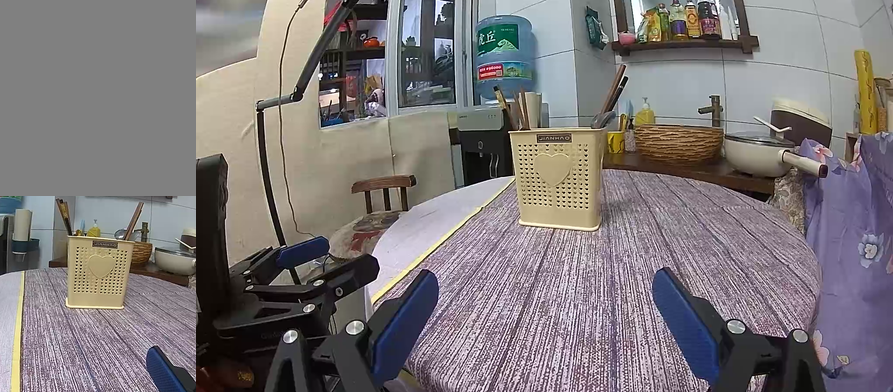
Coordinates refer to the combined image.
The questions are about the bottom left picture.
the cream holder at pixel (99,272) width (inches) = 5.2
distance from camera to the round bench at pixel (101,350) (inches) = 10.4
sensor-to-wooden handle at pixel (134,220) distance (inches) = 16.1
